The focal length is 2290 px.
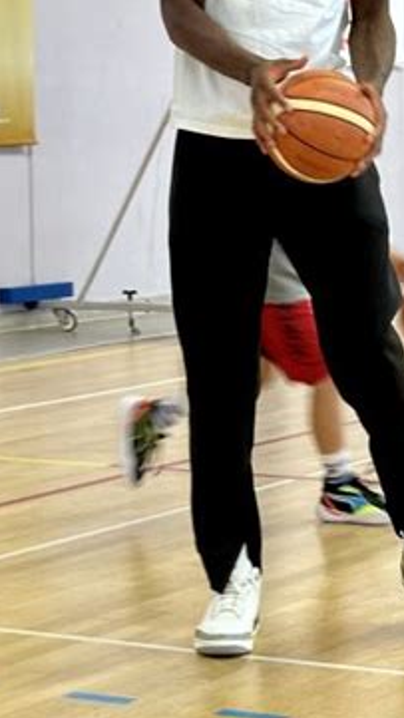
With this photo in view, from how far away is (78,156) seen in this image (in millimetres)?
11443

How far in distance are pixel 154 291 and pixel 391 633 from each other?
7.79 m

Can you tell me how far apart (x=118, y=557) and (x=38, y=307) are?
19.6 ft

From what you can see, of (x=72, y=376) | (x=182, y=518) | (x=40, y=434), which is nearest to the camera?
(x=182, y=518)

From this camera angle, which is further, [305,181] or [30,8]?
[30,8]

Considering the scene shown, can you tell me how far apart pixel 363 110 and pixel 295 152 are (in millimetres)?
172

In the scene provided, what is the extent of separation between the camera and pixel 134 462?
239 inches

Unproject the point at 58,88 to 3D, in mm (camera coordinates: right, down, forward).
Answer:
(-709, -1340, 11269)

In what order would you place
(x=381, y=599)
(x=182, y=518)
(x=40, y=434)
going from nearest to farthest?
(x=381, y=599)
(x=182, y=518)
(x=40, y=434)

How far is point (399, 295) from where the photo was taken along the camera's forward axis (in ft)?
13.8

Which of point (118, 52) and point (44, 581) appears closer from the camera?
point (44, 581)

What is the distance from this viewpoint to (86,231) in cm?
1151

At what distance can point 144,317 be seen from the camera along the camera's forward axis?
11.4 m

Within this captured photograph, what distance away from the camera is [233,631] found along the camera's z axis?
425 cm

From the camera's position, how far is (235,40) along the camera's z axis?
410cm

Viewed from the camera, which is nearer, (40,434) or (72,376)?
(40,434)

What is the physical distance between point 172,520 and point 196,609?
1.08m

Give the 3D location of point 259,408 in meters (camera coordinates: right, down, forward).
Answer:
(0.20, 0.17, 8.10)

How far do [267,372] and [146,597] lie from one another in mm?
1206

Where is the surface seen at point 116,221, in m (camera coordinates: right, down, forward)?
(-0.39, -0.62, 10.37)

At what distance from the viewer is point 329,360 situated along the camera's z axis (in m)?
4.19

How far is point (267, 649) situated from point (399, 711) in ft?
1.70

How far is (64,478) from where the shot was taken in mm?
6454
